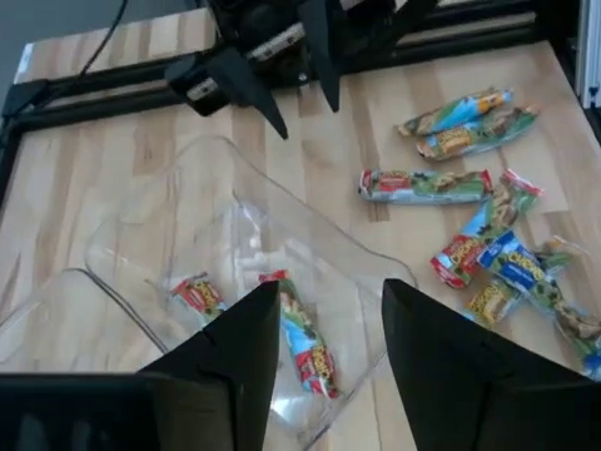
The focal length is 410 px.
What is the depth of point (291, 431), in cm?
35.8
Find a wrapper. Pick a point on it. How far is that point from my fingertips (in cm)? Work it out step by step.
Where the fingertips would meet: pixel (335, 300), depth ≈ 11.0 cm
Wrapper: pixel (396, 187), depth ≈ 42.4 cm
Forward = object depth − fingertip depth = 42.4 − 11.0 = 31.4 cm
Right of the fingertips ≈ 9.3 cm
Down from the fingertips ≈ -6.3 cm
Straight-line distance = √(forward² + right² + down²) = √(31.4² + 9.3² + (-6.3)²) = 33.3 cm
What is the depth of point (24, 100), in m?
0.580
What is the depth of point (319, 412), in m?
0.360
